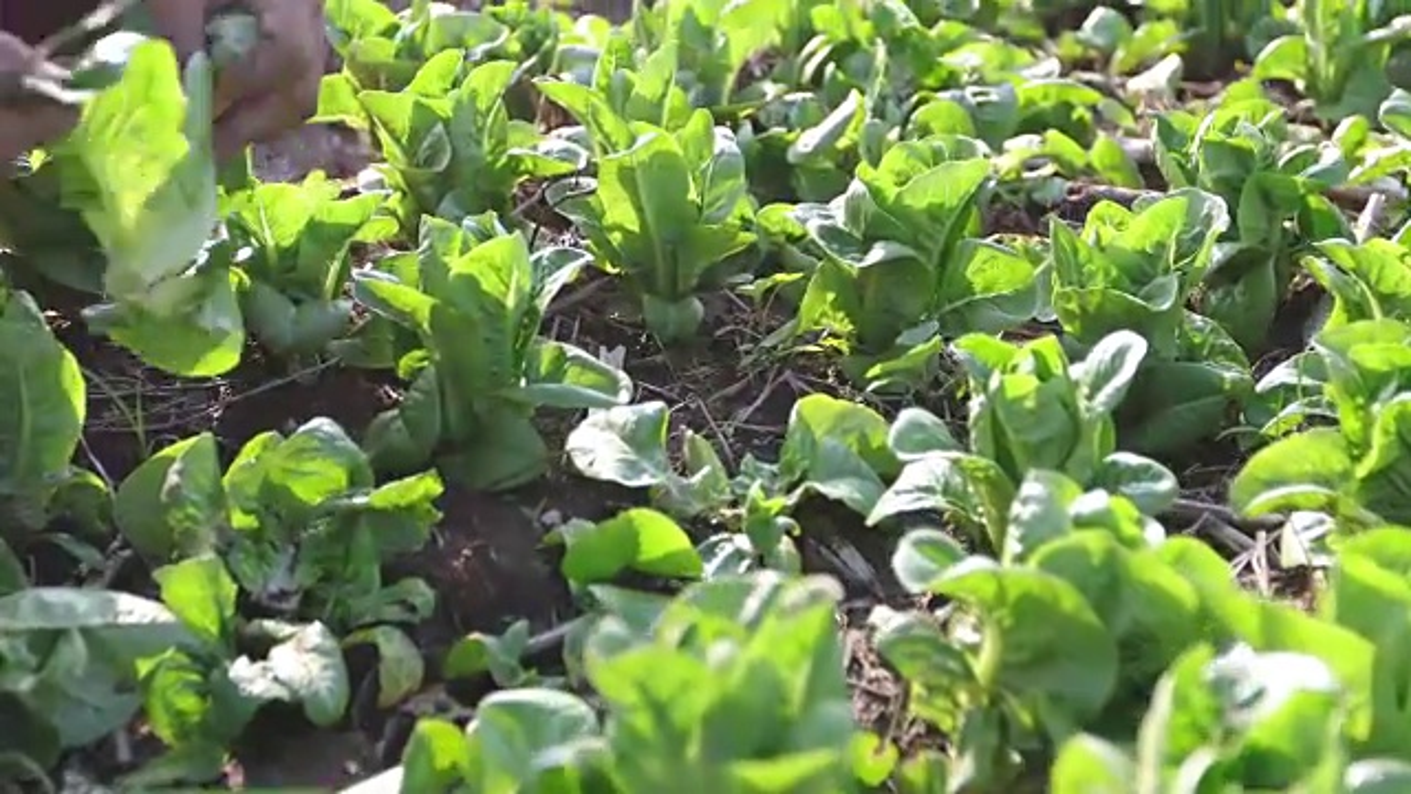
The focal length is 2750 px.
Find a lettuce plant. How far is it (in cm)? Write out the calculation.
Location: (287, 521)
Endpoints: (120, 486), (419, 548)
Size in pixels = √((419 - 120)² + (548 - 486)²) = 305 px
Actual size ≈ 16.5 cm
Distance from the camera = focal length · actual size / size in pixels = 2750 · 16.5 / 305 = 148.8 cm
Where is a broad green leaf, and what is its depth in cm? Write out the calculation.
Location: (1037, 634)
Endpoints: (955, 565), (1107, 698)
Size in pixels = √((1107 - 955)² + (698 - 565)²) = 202 px
Actual size ≈ 9.5 cm
Distance from the camera = focal length · actual size / size in pixels = 2750 · 9.5 / 202 = 129.3 cm
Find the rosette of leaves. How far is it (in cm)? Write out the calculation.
Location: (750, 492)
Endpoints: (574, 466), (891, 475)
Size in pixels = √((891 - 574)² + (475 - 466)²) = 317 px
Actual size ≈ 18.1 cm
Distance from the camera = focal length · actual size / size in pixels = 2750 · 18.1 / 317 = 157.0 cm
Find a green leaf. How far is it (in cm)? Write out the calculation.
Location: (146, 170)
Endpoints: (137, 303), (155, 40)
Size in pixels = √((155 - 137)² + (303 - 40)²) = 264 px
Actual size ≈ 14.4 cm
Distance from the camera = focal length · actual size / size in pixels = 2750 · 14.4 / 264 = 150.0 cm
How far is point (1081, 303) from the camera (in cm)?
165.8
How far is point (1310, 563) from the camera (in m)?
1.503
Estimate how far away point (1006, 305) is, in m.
1.714
